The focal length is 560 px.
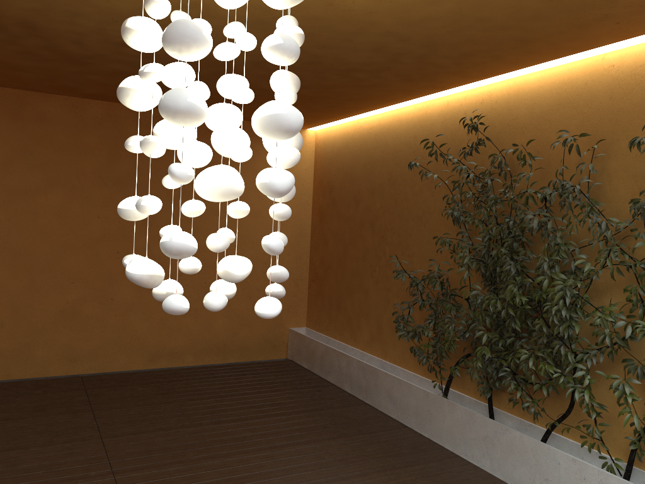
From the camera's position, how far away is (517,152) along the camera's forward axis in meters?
4.30

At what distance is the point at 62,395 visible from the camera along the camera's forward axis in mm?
5371

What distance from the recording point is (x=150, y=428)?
4659 mm

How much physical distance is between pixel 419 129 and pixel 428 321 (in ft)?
6.33

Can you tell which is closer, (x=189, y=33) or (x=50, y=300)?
(x=189, y=33)

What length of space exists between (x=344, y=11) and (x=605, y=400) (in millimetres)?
2913

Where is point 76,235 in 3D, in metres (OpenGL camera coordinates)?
(-2.66, 0.07, -6.04)

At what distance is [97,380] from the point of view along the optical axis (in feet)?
19.3

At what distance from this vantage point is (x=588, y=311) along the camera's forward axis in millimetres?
3725

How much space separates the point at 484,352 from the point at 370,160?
9.67 feet

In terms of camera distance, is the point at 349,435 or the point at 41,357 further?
the point at 41,357

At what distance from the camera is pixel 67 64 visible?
15.2ft

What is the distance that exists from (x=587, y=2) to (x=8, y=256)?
18.4 feet

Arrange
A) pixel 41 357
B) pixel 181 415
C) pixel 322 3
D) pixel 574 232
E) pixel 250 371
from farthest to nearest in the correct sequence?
pixel 250 371 → pixel 41 357 → pixel 181 415 → pixel 574 232 → pixel 322 3

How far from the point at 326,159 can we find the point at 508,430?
4.08 metres

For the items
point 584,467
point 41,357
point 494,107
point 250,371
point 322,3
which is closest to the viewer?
point 322,3

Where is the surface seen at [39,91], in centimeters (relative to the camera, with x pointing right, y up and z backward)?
(-293, 155, -578)

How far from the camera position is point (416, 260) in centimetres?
538

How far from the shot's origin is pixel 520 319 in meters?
3.75

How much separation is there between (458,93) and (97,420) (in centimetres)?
421

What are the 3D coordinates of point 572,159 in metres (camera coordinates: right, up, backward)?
(1.73, 0.57, -3.87)

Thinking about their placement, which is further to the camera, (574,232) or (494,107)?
(494,107)

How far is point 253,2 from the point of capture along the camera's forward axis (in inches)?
123
